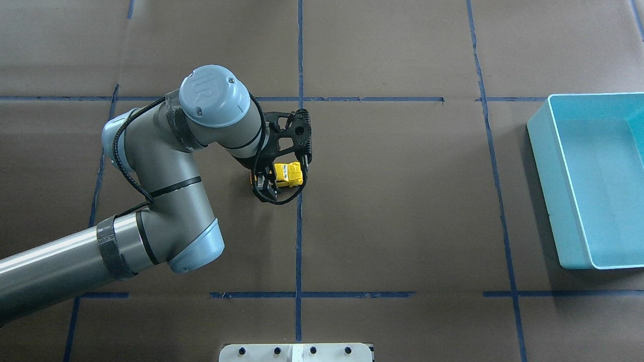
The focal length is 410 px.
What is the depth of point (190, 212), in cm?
52.5
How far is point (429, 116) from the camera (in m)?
0.889
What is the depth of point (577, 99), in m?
0.807
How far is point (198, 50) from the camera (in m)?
0.938
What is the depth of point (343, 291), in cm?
76.0
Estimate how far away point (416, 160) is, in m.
0.853
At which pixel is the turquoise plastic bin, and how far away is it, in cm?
(612, 167), 83.9 cm
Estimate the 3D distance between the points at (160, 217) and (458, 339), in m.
0.559
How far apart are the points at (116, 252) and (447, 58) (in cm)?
77.3
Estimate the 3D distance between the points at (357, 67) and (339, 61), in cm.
4.4
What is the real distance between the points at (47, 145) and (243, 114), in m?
0.565
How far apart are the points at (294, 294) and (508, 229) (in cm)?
42.8
